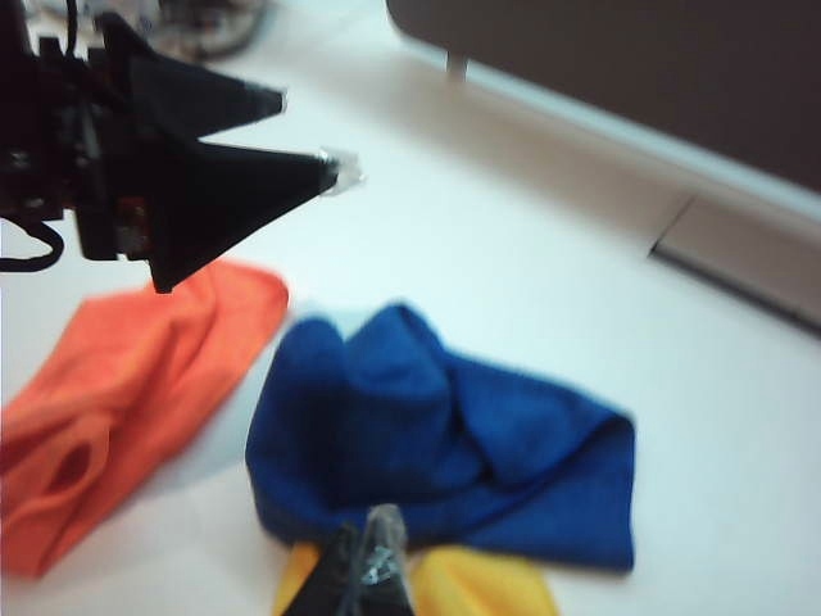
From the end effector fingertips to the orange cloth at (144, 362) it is 370 mm.
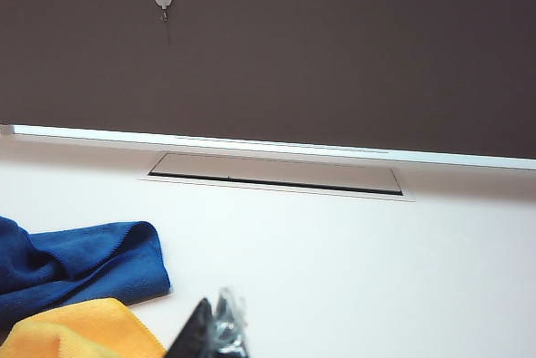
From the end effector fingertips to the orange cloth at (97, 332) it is 257 mm.
